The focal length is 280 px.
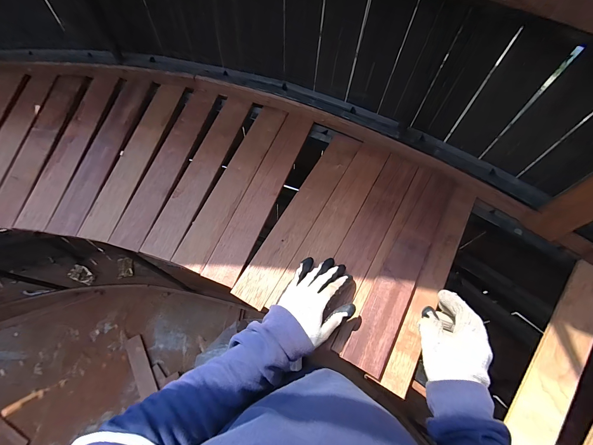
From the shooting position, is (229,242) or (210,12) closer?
(229,242)

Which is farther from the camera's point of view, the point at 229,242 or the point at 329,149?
the point at 329,149

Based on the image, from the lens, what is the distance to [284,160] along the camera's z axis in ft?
2.018

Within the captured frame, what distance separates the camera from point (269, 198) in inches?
22.74

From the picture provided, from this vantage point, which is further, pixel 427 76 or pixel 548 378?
pixel 427 76

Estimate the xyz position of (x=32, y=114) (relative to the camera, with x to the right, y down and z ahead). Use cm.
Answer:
(-62.2, -25.4, 66.6)

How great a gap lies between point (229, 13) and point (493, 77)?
53.9cm

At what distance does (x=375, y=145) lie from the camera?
63.5cm

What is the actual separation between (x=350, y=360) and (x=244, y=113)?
571 millimetres

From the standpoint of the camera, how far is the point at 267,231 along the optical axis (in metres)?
0.549

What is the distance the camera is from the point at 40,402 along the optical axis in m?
1.197

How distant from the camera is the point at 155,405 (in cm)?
33.8

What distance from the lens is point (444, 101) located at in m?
0.558

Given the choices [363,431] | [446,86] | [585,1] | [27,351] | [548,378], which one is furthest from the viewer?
[27,351]

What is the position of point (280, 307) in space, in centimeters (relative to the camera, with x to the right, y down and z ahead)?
(-2.6, 13.6, 45.3)

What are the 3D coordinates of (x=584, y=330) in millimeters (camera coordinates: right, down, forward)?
(486, 183, 478)

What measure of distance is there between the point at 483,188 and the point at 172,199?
64.3 centimetres

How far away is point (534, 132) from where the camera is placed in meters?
0.510

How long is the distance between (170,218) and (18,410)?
1.373 m

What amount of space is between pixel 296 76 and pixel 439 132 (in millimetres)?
344

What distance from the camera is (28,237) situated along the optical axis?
1252 millimetres

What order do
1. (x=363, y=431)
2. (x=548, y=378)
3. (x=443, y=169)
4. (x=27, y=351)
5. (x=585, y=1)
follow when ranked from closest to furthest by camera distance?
(x=363, y=431) → (x=585, y=1) → (x=548, y=378) → (x=443, y=169) → (x=27, y=351)

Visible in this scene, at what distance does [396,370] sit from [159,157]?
61.6cm
